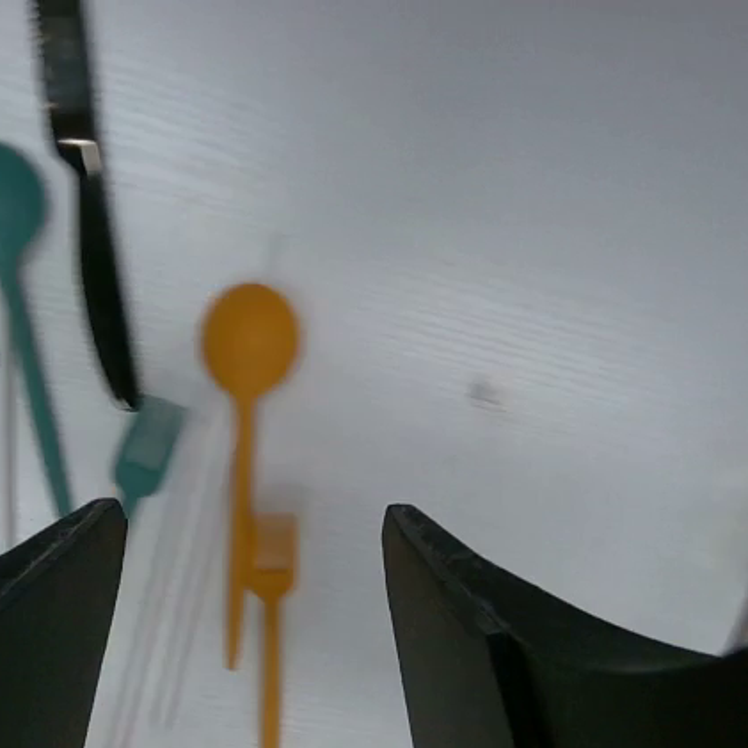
The orange spoon at (253, 324) doesn't move. Which direction in the frame, up or down, does the black serrated knife at (63, 34) have to travel to reach it?

down

Find the orange spoon at (253, 324) in the image. Is the black serrated knife at (63, 34) to the right or left of it?

left

